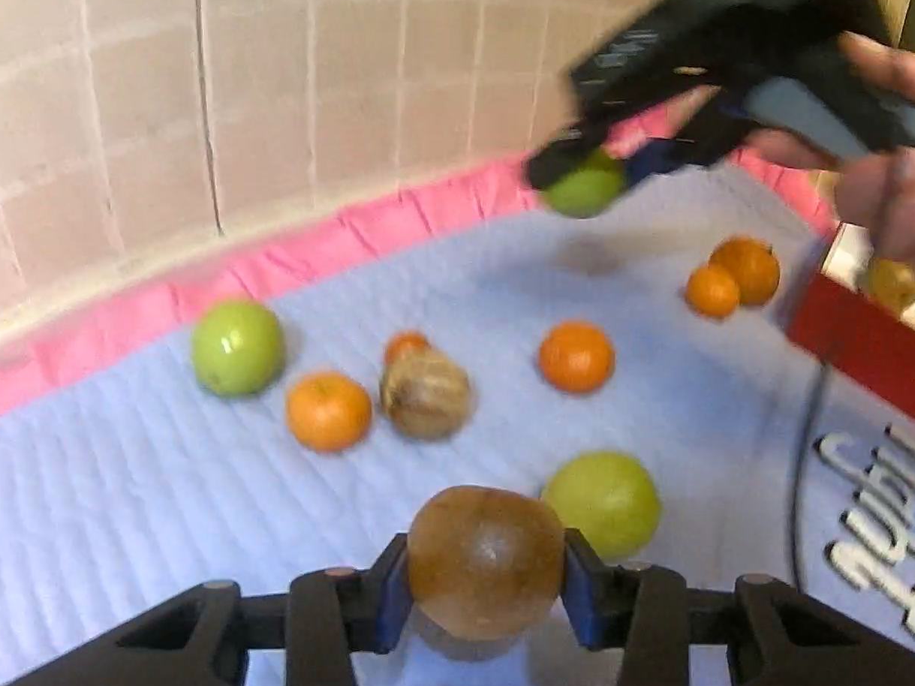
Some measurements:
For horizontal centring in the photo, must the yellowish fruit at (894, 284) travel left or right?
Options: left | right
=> left
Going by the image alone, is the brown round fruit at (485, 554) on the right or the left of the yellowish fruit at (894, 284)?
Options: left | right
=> left
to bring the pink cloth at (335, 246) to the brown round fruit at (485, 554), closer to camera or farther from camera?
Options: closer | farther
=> closer
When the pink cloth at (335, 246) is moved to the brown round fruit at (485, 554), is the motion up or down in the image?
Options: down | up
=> down
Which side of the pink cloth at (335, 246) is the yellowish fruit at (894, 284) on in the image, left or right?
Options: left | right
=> right
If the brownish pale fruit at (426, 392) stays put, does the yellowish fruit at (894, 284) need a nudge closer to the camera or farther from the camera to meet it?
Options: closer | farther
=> closer
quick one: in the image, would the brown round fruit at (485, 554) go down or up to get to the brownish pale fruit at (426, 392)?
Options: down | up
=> up
